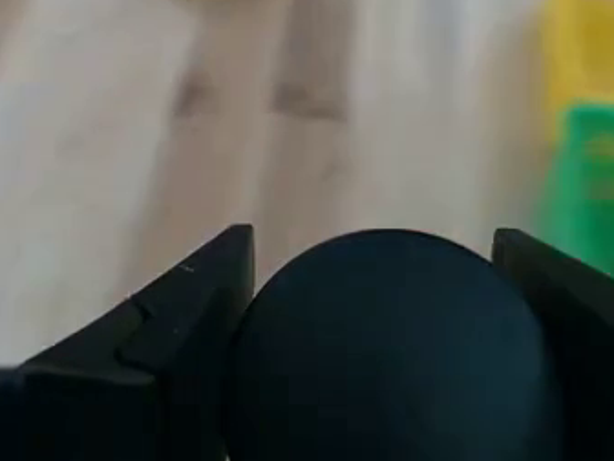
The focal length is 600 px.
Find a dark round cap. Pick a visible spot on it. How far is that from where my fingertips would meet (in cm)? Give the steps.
Where the fingertips would meet: at (375, 252), depth ≈ 10.9 cm
Dark round cap: at (393, 377), depth ≈ 7.0 cm
Ahead = object depth − fingertip depth = 7.0 − 10.9 = -3.9 cm
Right of the fingertips ≈ -0.2 cm
Down from the fingertips ≈ 0.8 cm
Total distance = √(ahead² + right² + down²) = √((-3.9)² + (-0.2)² + 0.8²) = 4.0 cm
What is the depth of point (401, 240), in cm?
8.3
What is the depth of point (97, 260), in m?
0.238
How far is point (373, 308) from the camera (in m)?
0.075
